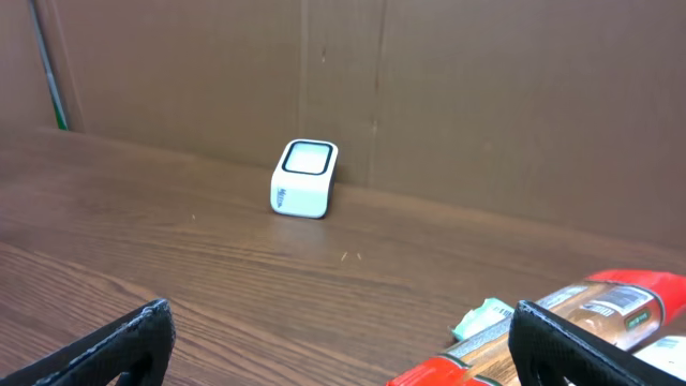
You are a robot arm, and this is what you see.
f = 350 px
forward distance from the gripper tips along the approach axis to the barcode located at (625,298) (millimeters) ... 153
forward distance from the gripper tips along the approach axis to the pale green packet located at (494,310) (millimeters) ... 195
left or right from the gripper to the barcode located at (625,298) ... right
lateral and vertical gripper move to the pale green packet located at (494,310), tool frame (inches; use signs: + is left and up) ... [-6, -7]
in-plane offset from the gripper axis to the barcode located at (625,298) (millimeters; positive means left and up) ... [-236, -128]
